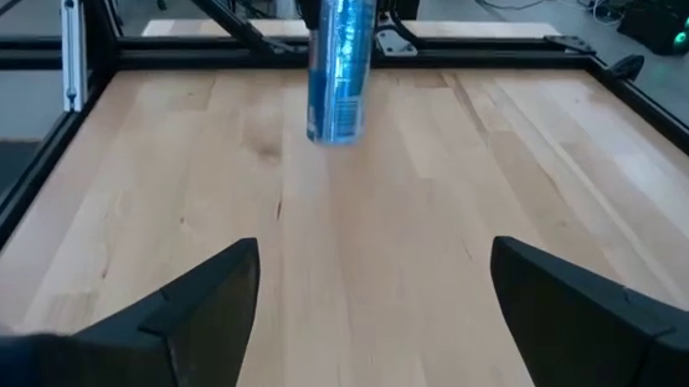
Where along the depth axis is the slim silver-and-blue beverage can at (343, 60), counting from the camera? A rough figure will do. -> About 13 in from the camera.
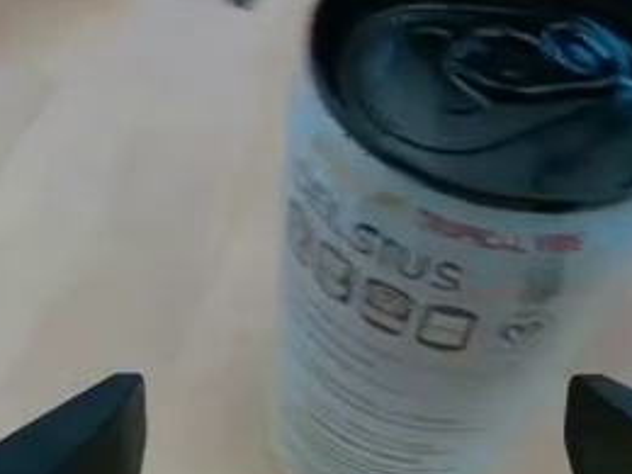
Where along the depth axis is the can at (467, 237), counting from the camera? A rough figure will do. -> About 4 in from the camera.
